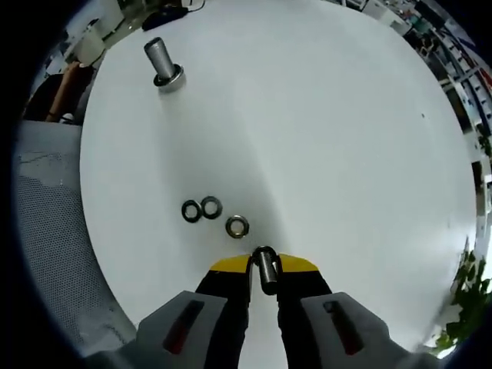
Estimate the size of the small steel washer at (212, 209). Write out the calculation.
True span ~ 1.9 cm
Opposite edges: (209, 196), (214, 218)
Apparent span = sqrt((214 - 209)**2 + (218 - 196)**2) = 23 px
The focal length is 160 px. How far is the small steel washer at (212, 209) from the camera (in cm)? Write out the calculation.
Distance from the camera = focal length * true span / apparent span = 160 * 1.9 / 23 = 13.2 cm
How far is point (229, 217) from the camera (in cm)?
13.1
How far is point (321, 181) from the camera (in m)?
0.140
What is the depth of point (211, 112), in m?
0.142
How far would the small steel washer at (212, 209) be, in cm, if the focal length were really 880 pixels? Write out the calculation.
Distance from the camera = focal length * true span / apparent span = 880 * 1.9 / 23 = 72.7 cm
